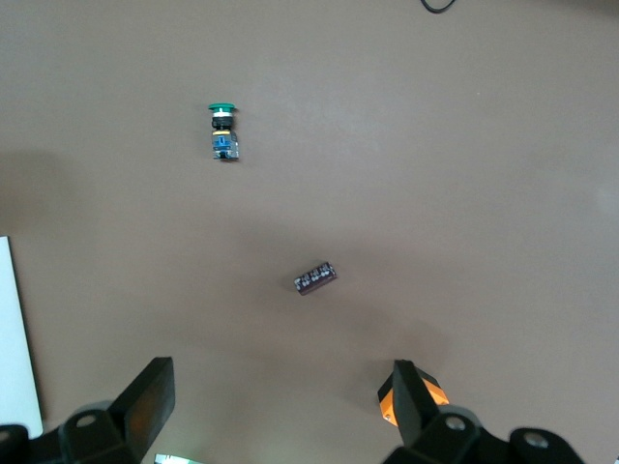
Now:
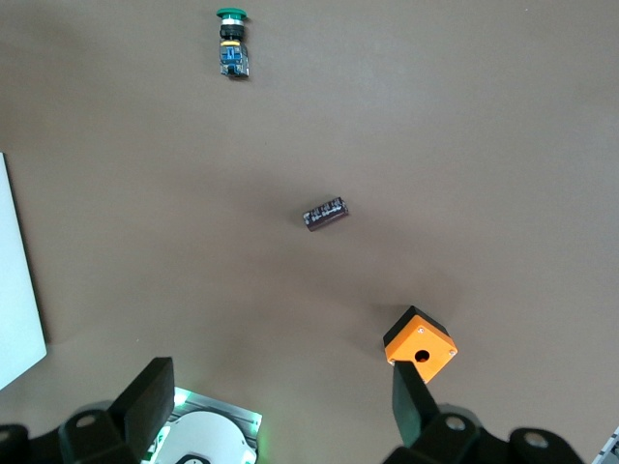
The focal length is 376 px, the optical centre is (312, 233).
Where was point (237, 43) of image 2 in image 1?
[227, 132]
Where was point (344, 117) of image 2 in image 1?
[327, 190]
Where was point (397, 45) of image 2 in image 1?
[370, 126]
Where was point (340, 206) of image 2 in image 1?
[328, 271]
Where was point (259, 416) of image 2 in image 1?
out of view
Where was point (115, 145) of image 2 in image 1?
[115, 224]
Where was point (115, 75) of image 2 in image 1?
[115, 162]
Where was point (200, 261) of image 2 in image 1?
[198, 328]
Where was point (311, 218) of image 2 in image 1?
[302, 284]
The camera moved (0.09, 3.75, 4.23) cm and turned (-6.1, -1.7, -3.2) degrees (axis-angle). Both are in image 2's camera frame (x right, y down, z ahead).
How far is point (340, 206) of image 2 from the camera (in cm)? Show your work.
Match in image 1: (328, 271)
Lens distortion: small
With the camera's turn undone = (328, 271) rotated by (6.1, 1.7, 3.2) degrees = (338, 232)
Parallax in y = 232 - 206 = 26 px
Pixels from centre = 232 - 233 = -1 px
Depth = (focal length * move down - pixels from centre * move ahead) / parallax = (376 * 3.75 - (-1) * 4.23) / 26 = (1410 - (-4.23)) / 26 = 1414.23 / 26 = 54.4 cm
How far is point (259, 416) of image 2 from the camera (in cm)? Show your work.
Match in image 1: out of view, so can't triangulate
Depth by eye: about 67.4 cm
